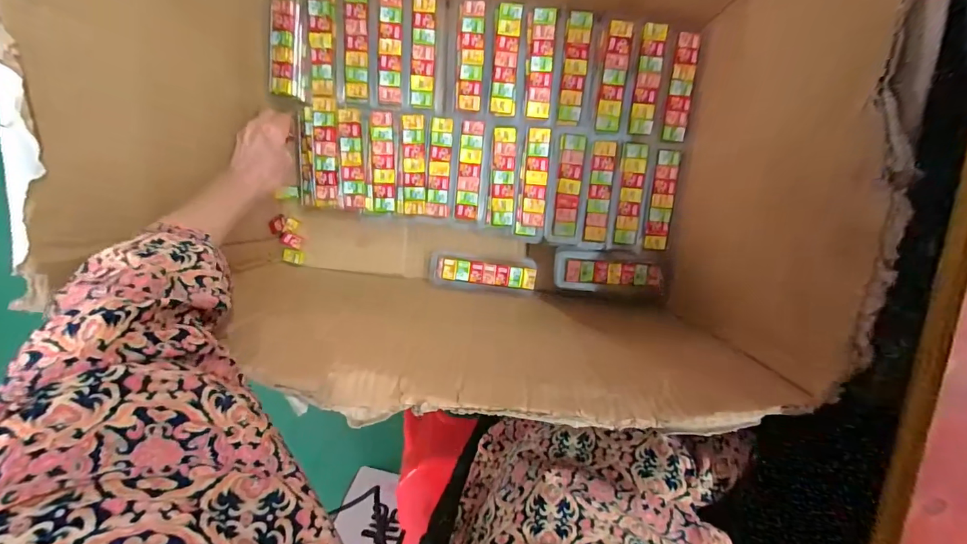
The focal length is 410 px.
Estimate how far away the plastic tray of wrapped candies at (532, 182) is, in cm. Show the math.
Edge pixels: (538, 127), (528, 236)
Actual size: about 13.8 cm
Apparent size = sqrt((538 - 528)^2 + (236 - 127)^2) = 109 px
Depth = focal length * actual size / apparent size = 410 * 13.8 / 109 = 51.9 cm
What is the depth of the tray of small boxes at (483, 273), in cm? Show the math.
Edge pixels: (429, 267), (536, 277)
Actual size: about 14.4 cm
Apparent size = sqrt((536 - 429)^2 + (277 - 267)^2) = 107 px
Depth = focal length * actual size / apparent size = 410 * 14.4 / 107 = 55.2 cm
